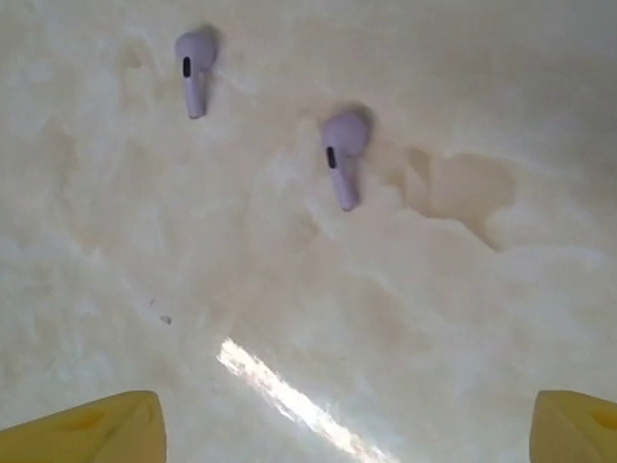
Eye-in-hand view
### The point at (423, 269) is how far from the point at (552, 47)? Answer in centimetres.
~8.5 centimetres.

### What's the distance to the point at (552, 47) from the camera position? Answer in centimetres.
~18.8 centimetres.

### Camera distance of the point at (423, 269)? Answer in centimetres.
~20.7 centimetres.

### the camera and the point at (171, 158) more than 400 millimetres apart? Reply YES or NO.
NO.

